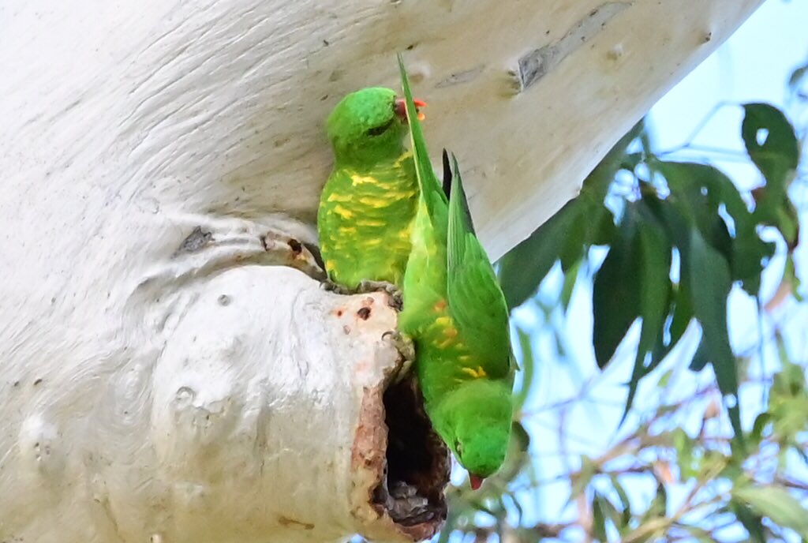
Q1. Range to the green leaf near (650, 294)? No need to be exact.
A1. 92 cm.

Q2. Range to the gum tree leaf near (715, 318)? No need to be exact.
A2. 89 cm.

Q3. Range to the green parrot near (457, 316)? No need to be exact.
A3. 68 cm.

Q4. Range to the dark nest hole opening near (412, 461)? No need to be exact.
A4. 70 cm.

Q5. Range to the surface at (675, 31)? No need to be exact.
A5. 77 cm.

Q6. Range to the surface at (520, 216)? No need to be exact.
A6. 81 cm.

